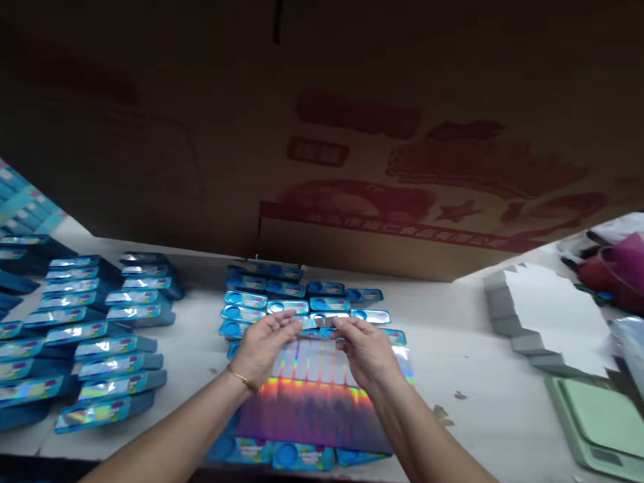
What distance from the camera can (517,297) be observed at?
62.7 centimetres

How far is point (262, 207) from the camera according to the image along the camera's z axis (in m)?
0.39

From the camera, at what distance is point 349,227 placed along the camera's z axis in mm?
437

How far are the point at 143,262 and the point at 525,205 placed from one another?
0.69 meters

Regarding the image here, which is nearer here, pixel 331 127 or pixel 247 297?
pixel 331 127

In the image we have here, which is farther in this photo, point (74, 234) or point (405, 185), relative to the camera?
point (74, 234)

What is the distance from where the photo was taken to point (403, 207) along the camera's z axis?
0.39 m

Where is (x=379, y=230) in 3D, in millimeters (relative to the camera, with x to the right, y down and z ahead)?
(104, -26, 442)

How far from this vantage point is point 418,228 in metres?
0.45

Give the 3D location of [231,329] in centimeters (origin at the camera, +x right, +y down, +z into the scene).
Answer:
(-16.2, 21.0, 37.8)

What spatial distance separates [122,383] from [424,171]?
1.902 ft

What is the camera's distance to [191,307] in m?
0.46

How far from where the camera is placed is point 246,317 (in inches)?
15.63

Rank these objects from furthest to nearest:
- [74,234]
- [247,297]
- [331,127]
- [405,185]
[74,234] → [247,297] → [405,185] → [331,127]

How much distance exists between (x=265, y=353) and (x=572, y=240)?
1289mm

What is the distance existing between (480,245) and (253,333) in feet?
1.56

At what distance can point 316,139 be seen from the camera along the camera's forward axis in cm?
27.2

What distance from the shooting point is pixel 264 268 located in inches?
18.69

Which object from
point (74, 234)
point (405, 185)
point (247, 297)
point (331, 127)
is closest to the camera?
point (331, 127)

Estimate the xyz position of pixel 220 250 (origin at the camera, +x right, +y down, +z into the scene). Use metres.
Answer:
(-0.297, 0.034, 0.617)

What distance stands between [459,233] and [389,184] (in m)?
0.21

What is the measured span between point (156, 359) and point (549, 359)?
827mm

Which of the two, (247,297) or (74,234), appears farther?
(74,234)
